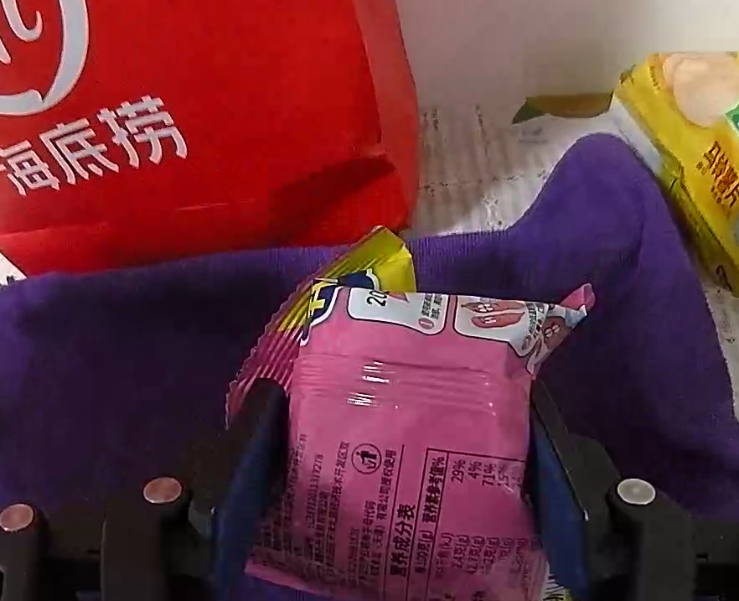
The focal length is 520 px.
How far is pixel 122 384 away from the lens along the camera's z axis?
20.0 cm

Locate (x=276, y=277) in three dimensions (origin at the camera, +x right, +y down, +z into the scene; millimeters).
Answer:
(-33, -8, 183)

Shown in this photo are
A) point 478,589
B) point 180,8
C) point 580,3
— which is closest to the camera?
point 478,589

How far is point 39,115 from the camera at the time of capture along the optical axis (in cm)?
14.4

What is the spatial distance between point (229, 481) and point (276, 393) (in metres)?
0.028

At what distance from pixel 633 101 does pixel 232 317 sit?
193 mm

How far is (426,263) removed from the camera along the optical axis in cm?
17.1

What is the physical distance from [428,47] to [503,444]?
22.1 centimetres

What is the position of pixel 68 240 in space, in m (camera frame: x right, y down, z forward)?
(-0.139, -0.025, 0.206)

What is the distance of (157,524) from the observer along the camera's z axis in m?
0.067

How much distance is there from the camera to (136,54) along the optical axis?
127 millimetres

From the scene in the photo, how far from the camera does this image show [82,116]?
0.146m

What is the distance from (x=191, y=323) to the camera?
0.197 m

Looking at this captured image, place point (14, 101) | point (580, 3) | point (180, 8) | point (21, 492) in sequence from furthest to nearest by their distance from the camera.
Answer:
point (580, 3)
point (21, 492)
point (14, 101)
point (180, 8)

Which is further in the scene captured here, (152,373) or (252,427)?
(152,373)

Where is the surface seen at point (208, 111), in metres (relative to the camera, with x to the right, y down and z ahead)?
(-0.051, -0.057, 0.147)

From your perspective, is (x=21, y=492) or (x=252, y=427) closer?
(x=252, y=427)

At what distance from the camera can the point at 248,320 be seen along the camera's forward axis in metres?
0.192

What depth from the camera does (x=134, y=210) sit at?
0.187 metres

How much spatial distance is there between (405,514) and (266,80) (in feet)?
0.392

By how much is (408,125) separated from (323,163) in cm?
5.7

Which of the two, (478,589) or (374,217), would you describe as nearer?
(478,589)

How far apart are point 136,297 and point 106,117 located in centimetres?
7.8
